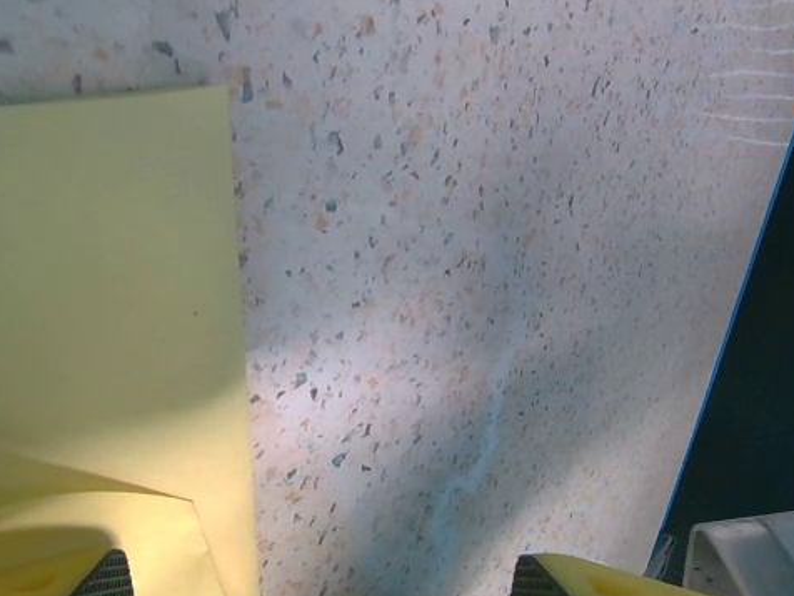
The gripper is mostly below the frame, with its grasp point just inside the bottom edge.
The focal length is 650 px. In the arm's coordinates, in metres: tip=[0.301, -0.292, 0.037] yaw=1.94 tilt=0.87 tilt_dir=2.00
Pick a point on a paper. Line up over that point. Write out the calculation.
Paper: pixel (9, 294)
Spot straight below the gripper: (200, 504)
Offset right in the picture ≈ -0.024 m
Offset up in the picture ≈ 0.044 m
Picture right, in the arm's axes = (cos(yaw), sin(yaw)) = (cos(1.94), sin(1.94)) = (-0.361, 0.933)
Picture up, in the arm's axes = (-sin(yaw), cos(yaw)) = (-0.933, -0.361)
Move = offset right × picture right + offset up × picture up = -0.024 × (-0.361, 0.933) + 0.044 × (-0.933, -0.361) = (-0.032, -0.038) m
Target = tip + move = (0.301, -0.292) + (-0.032, -0.038) = (0.269, -0.330) m
Length of the move = √((-0.032)² + (-0.038)²) = 0.050 m
Lined up already (within 0.02 m)? 0.050 ≥ 0.02, so no
